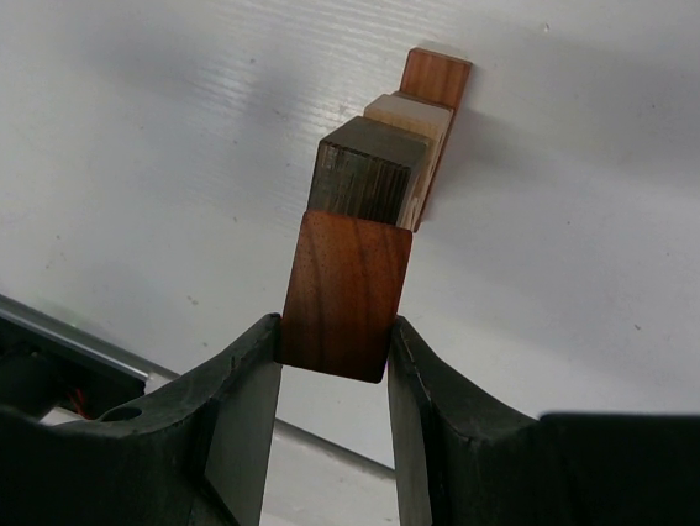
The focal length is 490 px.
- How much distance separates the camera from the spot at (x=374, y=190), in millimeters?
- 148 mm.
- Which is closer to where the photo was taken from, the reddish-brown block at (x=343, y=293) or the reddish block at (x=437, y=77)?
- The reddish-brown block.
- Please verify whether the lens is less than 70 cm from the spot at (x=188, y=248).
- Yes.
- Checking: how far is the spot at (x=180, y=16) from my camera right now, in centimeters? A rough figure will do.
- 26 cm.
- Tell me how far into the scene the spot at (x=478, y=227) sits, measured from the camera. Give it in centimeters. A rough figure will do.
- 27 cm.
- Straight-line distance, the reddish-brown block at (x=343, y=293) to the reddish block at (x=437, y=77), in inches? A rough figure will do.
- 6 in.
